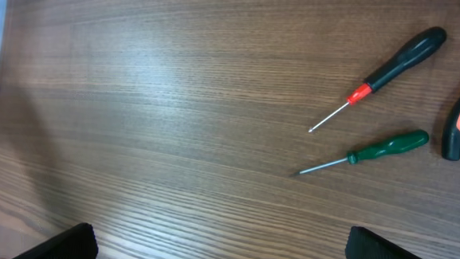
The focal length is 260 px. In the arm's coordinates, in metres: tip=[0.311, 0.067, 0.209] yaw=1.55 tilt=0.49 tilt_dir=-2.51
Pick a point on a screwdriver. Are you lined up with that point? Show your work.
Screwdriver: at (420, 47)
Spot straight below the gripper: (279, 165)
Offset right in the picture ≈ 0.130 m
Offset up in the picture ≈ 0.120 m
Picture right, in the arm's axes = (cos(yaw), sin(yaw)) = (cos(1.55), sin(1.55)) = (0.021, 1.000)
Picture up, in the arm's axes = (-sin(yaw), cos(yaw)) = (-1.000, 0.021)
Move = offset right × picture right + offset up × picture up = 0.130 × (0.021, 1.000) + 0.120 × (-1.000, 0.021) = (-0.117, 0.133) m
Goal = tip + move = (0.311, 0.067) + (-0.117, 0.133) = (0.194, 0.200) m
Distance to move = √((-0.117)² + 0.133²) = 0.177 m
Lined up (within 0.02 m)? 0.177 ≥ 0.02, so no
